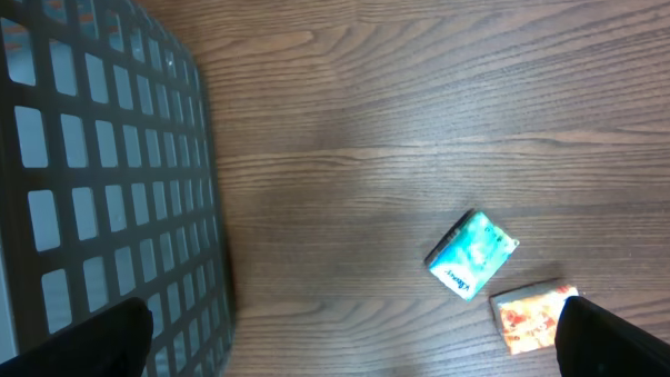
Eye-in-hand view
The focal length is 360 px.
Point (115, 256) and point (389, 199): which is further from the camera? Answer: Point (389, 199)
Tell me the distance from the viewpoint to point (123, 41). I need it in centimeters. No need to be exact. Answer: 22 centimeters
I want to know how far point (132, 371) is from the camera. I need it in centimeters. No need to be exact. Answer: 8 centimeters
Camera-to-point (327, 28) range in centimeters? No need to be exact. Answer: 36 centimeters
How distant is point (327, 28) from point (389, 199) in centimeters? No need to be exact. Answer: 18 centimeters
farther from camera: point (560, 358) or point (205, 274)? Answer: Point (205, 274)
Say how far point (123, 41) is from point (132, 371). I need it in centimeters. No need to be exact. Answer: 21 centimeters
